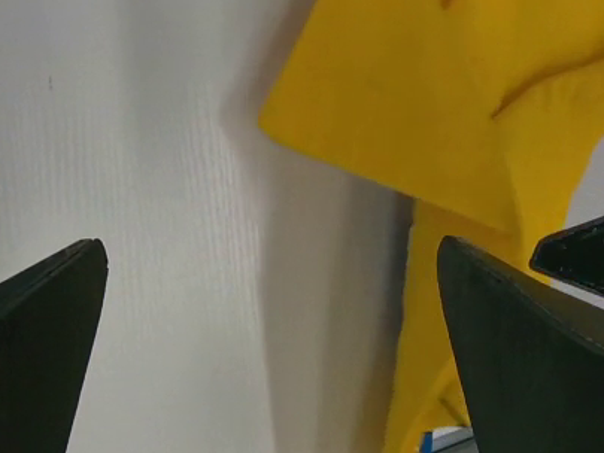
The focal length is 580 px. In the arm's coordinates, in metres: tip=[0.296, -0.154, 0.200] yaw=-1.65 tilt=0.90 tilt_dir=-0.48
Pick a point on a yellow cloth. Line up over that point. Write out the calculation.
Yellow cloth: pixel (491, 23)
Spot straight below the gripper: (123, 193)
Offset right in the image ≈ 0.242 m
Offset up in the image ≈ 0.107 m
Image right, in the arm's axes = (cos(yaw), sin(yaw)) = (cos(-1.65), sin(-1.65)) = (-0.079, -0.997)
Image up, in the arm's axes = (-sin(yaw), cos(yaw)) = (0.997, -0.079)
Move = offset right · image right + offset up · image up = 0.242 · (-0.079, -0.997) + 0.107 · (0.997, -0.079) = (0.088, -0.250) m
New position = tip + move = (0.296, -0.154) + (0.088, -0.250) = (0.384, -0.404) m
Length of the move = √(0.088² + (-0.250)²) = 0.265 m
Lined up before moving (within 0.02 m)? 0.265 ≥ 0.02, so no
